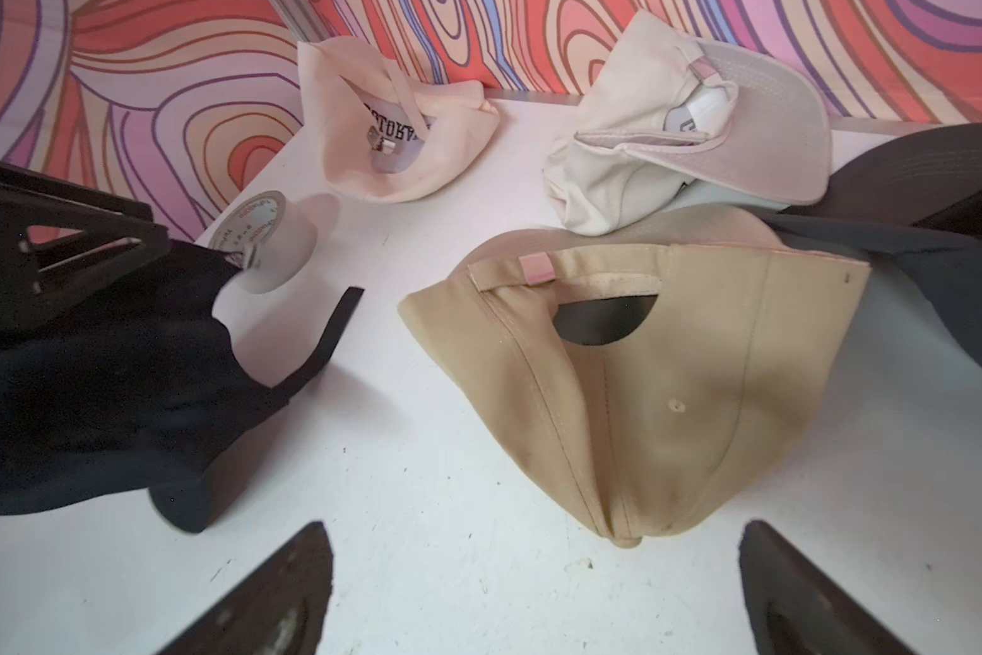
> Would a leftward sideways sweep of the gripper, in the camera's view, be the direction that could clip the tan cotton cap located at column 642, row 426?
no
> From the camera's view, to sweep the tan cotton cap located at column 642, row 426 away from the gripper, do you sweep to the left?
no
